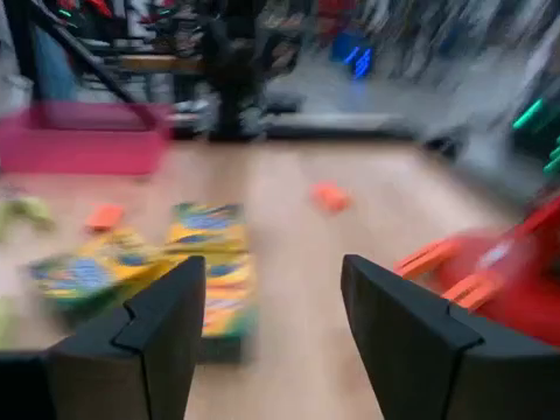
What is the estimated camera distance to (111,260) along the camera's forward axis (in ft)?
1.07

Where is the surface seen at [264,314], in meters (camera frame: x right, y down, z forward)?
(-0.014, 0.087, 0.318)

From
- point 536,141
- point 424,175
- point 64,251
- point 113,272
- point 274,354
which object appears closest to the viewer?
point 274,354

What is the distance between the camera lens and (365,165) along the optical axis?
0.65 meters

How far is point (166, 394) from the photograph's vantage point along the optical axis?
0.07m

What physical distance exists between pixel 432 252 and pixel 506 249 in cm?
8.0

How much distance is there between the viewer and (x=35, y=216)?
39.5 cm

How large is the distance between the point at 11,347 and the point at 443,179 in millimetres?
594

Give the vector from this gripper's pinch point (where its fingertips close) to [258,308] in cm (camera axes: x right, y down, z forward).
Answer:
(-1.9, 6.6, 21.3)

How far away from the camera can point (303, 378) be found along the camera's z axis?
0.27 metres

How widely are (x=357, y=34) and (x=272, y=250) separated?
5840 mm

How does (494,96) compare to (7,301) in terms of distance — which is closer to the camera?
(7,301)

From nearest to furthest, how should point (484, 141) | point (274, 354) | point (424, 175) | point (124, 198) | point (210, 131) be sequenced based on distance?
point (274, 354) → point (124, 198) → point (424, 175) → point (210, 131) → point (484, 141)

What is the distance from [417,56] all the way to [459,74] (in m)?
0.66

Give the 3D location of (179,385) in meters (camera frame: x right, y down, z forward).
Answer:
(-0.021, 0.037, 0.077)

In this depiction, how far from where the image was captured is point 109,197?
1.575ft

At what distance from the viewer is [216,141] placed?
0.72 meters

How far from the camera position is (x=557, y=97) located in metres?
3.40

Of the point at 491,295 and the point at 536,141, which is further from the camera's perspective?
the point at 536,141

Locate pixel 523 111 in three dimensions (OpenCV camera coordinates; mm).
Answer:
(2157, -881, 3585)

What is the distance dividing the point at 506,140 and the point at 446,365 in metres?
4.28

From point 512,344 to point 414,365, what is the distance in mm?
17

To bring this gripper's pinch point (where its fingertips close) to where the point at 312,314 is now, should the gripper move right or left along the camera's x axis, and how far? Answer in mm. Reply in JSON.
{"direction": "right", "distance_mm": 27}

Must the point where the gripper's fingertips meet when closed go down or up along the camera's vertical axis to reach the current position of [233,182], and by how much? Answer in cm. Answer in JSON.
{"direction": "up", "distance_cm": 5.8}

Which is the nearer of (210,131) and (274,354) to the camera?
(274,354)

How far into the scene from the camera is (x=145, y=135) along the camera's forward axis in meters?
0.53

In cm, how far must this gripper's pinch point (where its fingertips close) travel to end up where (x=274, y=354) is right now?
19.4
